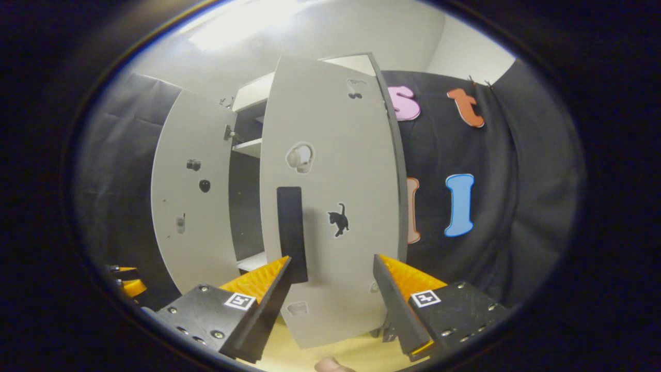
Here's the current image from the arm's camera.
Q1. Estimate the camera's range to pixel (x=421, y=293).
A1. Estimated at 6.7 cm.

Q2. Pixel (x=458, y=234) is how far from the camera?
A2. Maybe 58.3 cm.

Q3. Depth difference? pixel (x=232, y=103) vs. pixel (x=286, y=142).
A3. by 23.8 cm

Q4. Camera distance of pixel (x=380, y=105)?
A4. Estimated at 32.6 cm.

